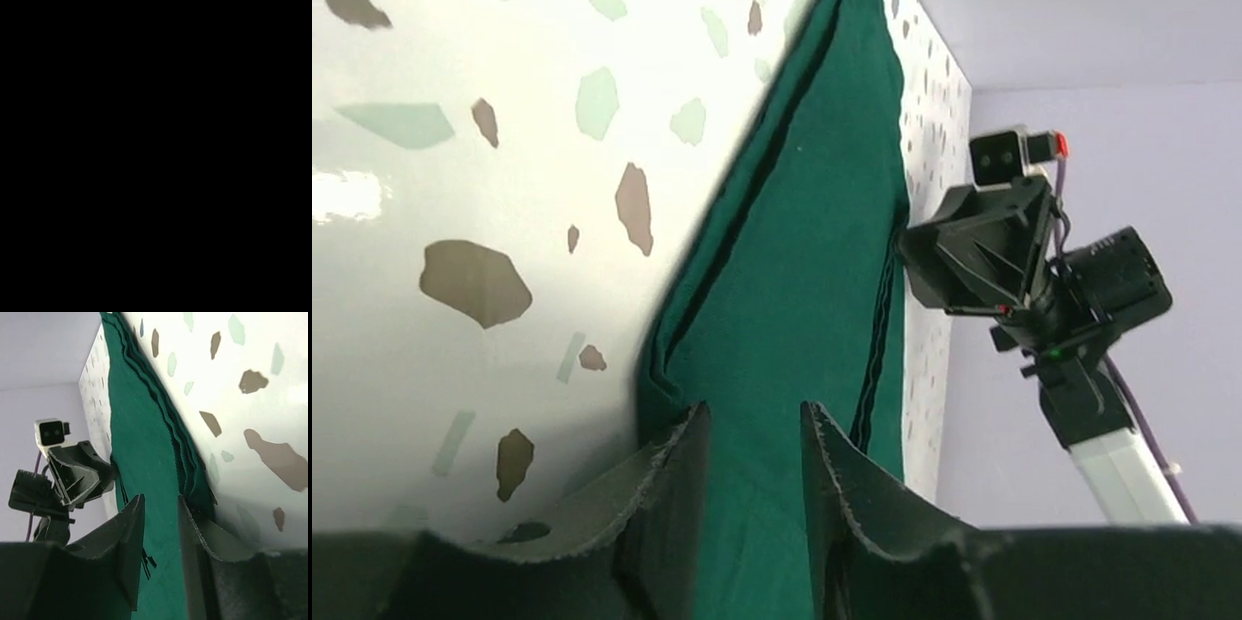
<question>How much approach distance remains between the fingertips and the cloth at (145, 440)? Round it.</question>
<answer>0.06 m</answer>
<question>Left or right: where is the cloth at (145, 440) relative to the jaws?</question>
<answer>left</answer>
